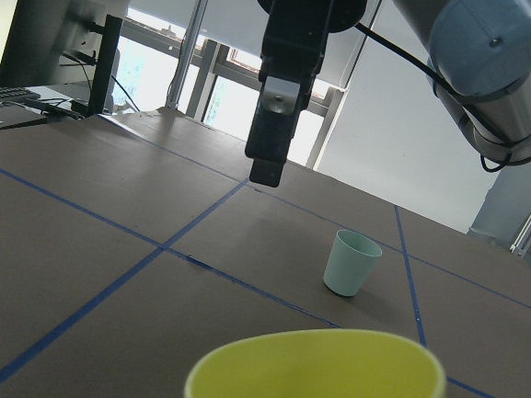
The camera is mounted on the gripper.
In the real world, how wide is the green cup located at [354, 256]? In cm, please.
6.5 cm
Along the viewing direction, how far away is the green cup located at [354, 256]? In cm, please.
64.1 cm
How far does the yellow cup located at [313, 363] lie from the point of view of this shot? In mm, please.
162 mm
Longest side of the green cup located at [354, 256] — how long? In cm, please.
10.3 cm
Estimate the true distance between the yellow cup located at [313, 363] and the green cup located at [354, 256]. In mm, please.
492 mm
